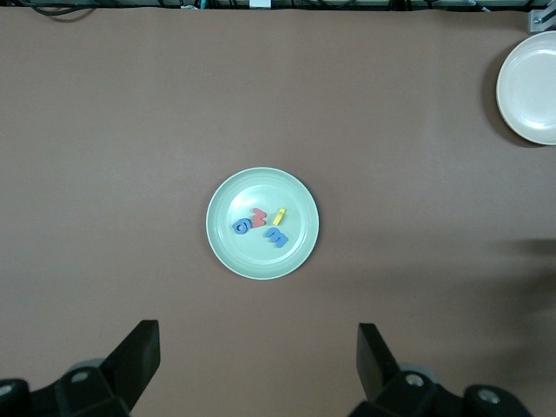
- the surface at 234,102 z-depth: 61.4 centimeters
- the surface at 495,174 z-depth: 61.9 centimeters
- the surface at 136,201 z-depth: 61.9 centimeters
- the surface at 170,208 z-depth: 61.9 centimeters
